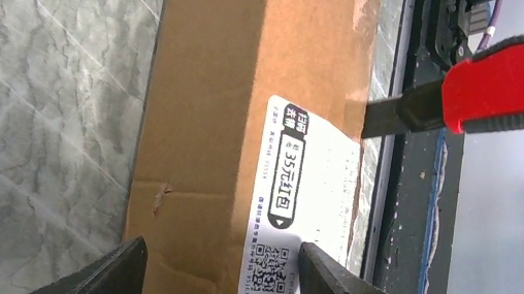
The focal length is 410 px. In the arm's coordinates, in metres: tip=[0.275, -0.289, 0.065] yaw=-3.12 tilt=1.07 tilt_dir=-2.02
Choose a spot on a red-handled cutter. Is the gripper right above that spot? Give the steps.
Red-handled cutter: pixel (509, 89)
Going straight down, the gripper lands at: (219, 250)
Error right in the picture ≈ 0.073 m
Error up in the picture ≈ 0.058 m
Picture right, in the arm's axes = (cos(yaw), sin(yaw)) = (cos(-3.12), sin(-3.12)) = (-1.000, -0.022)
Picture up, in the arm's axes = (-sin(yaw), cos(yaw)) = (0.022, -1.000)
Move = error right * picture right + error up * picture up = 0.073 * (-1.000, -0.022) + 0.058 * (0.022, -1.000) = (-0.072, -0.060) m
Goal = tip + move = (0.275, -0.289) + (-0.072, -0.060) = (0.203, -0.349) m
Length of the move = sqrt((-0.072)^2 + (-0.060)^2) = 0.094 m
Lined up (within 0.02 m)? 0.094 >= 0.02, so no
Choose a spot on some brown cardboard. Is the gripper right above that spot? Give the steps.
Brown cardboard: pixel (261, 25)
Going straight down, the gripper lands at: (219, 250)
Error right in the picture ≈ 0.001 m
Error up in the picture ≈ 0.077 m
Picture right, in the arm's axes = (cos(yaw), sin(yaw)) = (cos(-3.12), sin(-3.12)) = (-1.000, -0.022)
Picture up, in the arm's axes = (-sin(yaw), cos(yaw)) = (0.022, -1.000)
Move = error right * picture right + error up * picture up = 0.001 * (-1.000, -0.022) + 0.077 * (0.022, -1.000) = (0.001, -0.077) m
Goal = tip + move = (0.275, -0.289) + (0.001, -0.077) = (0.276, -0.366) m
Length of the move = sqrt(0.001^2 + (-0.077)^2) = 0.077 m
Lined up (within 0.02 m)? 0.077 >= 0.02, so no
